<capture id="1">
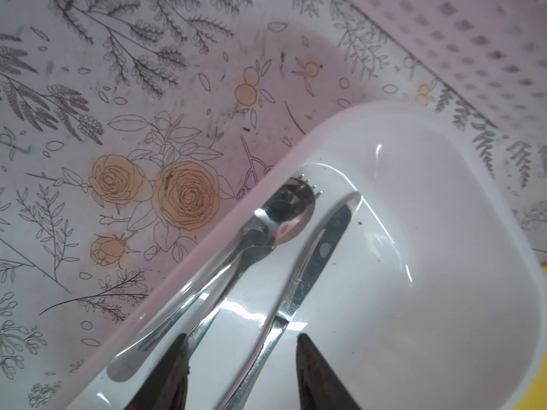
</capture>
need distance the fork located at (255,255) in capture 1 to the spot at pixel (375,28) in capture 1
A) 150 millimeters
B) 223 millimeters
A
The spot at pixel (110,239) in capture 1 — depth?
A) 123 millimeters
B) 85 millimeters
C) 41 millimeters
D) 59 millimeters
A
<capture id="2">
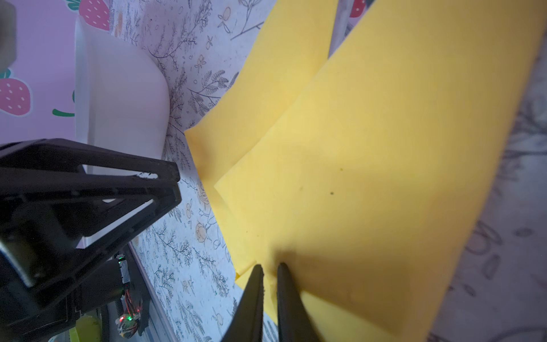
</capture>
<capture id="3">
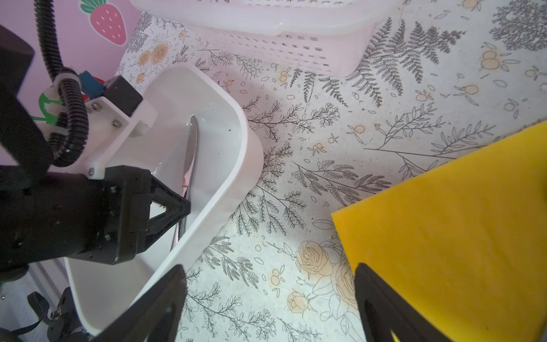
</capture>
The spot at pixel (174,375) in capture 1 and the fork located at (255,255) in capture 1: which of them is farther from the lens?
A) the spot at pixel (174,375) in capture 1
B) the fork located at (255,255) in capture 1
B
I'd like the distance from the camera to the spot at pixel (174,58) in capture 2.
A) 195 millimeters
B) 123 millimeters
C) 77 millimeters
A
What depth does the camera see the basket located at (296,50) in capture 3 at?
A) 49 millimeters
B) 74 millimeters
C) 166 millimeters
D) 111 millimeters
C
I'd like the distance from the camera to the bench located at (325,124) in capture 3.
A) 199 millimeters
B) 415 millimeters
A
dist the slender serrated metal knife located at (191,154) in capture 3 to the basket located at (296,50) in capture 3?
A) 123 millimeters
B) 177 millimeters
B
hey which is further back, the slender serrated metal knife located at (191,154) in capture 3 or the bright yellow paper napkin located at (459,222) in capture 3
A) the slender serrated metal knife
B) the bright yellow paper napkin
A
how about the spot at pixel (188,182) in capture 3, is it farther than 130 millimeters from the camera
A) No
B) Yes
B
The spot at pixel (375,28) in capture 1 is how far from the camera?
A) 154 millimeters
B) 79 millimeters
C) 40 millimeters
A
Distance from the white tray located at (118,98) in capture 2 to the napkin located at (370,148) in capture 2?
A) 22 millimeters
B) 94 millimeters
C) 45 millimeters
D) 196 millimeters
D
